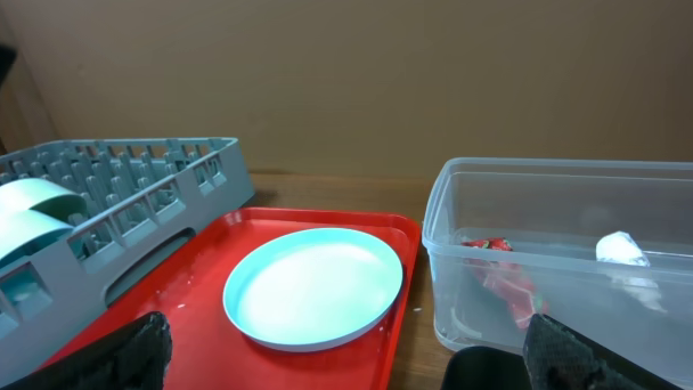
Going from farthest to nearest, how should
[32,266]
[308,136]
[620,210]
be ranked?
[308,136] → [620,210] → [32,266]

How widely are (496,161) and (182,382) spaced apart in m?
0.367

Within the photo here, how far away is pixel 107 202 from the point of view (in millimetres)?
636

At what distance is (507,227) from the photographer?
1.399 ft

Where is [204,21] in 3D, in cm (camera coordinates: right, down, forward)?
(-24.6, -30.1, 63.7)

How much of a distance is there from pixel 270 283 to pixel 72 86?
2.477 feet

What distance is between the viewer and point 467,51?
1.696 feet

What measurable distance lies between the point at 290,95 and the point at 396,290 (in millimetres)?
416

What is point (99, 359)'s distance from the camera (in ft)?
0.226

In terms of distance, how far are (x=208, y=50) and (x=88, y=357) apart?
0.690 metres

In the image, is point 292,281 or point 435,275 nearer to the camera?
point 435,275

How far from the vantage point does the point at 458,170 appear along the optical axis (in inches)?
15.89

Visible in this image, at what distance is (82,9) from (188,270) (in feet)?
2.028

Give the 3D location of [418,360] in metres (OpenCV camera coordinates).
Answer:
(0.060, 0.137, 0.303)

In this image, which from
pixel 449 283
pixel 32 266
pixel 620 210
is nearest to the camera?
pixel 449 283

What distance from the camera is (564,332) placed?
8.0 cm

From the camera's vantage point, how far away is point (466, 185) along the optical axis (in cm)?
41.1

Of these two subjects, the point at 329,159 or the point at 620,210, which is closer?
the point at 620,210

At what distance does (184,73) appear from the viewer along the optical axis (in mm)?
701

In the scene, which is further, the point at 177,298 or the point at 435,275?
the point at 177,298

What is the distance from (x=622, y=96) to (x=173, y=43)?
0.724 meters

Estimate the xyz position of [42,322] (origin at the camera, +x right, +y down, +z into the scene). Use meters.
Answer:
(-0.284, 0.119, 0.343)

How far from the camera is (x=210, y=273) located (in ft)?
1.449
